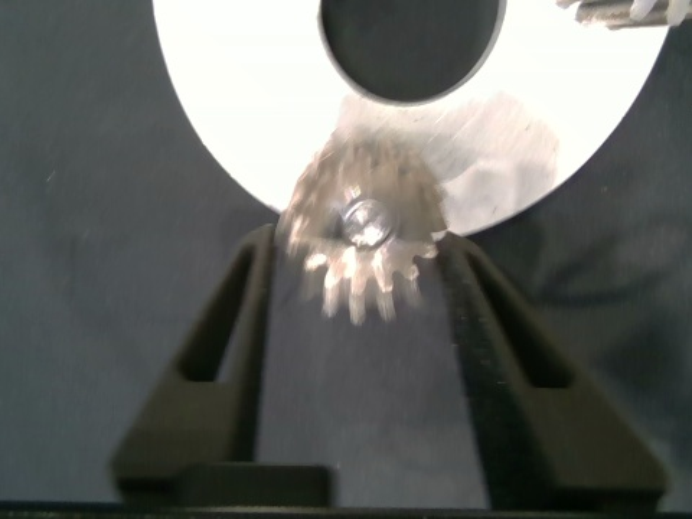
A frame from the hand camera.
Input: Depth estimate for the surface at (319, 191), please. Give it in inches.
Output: 5.1 in
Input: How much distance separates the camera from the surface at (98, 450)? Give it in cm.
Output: 20.3 cm
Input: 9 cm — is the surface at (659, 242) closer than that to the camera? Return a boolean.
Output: false
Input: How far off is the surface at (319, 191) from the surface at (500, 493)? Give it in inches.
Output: 3.3 in
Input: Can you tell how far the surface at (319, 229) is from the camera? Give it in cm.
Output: 12.5 cm
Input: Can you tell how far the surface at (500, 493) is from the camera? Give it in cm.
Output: 8.3 cm
